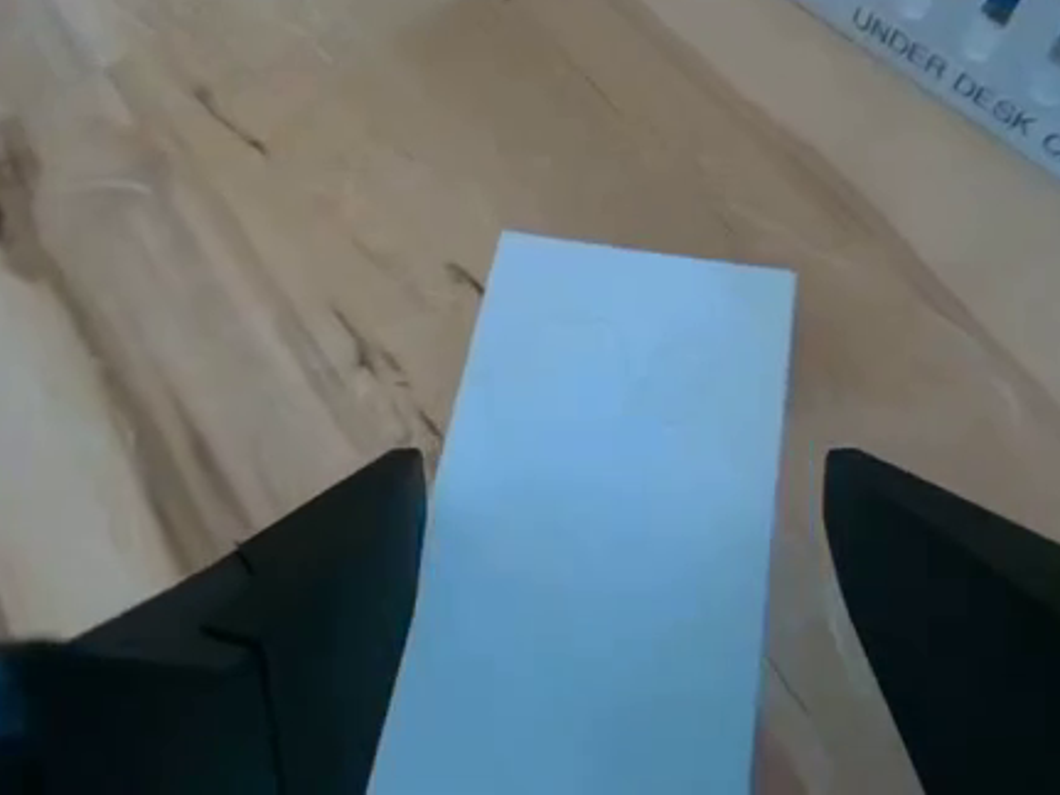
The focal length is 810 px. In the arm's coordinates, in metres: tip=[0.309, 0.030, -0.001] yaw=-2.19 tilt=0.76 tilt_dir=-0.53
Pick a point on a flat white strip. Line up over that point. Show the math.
Flat white strip: at (623, 451)
Going straight down, the gripper lands at: (643, 490)
Gap right in the image ≈ -0.002 m
Gap up in the image ≈ 0.005 m
Image right, in the arm's axes = (cos(yaw), sin(yaw)) = (cos(-2.19), sin(-2.19)) = (-0.580, -0.814)
Image up, in the arm's axes = (-sin(yaw), cos(yaw)) = (0.814, -0.580)
Move = gap right × image right + gap up × image up = -0.002 × (-0.580, -0.814) + 0.005 × (0.814, -0.580) = (0.005, -0.001) m
Target = tip + move = (0.309, 0.030) + (0.005, -0.001) = (0.314, 0.029) m
Length of the move = √(0.005² + (-0.001)²) = 0.005 m
Lined up before moving (within 0.02 m)? 0.005 < 0.02, so yes
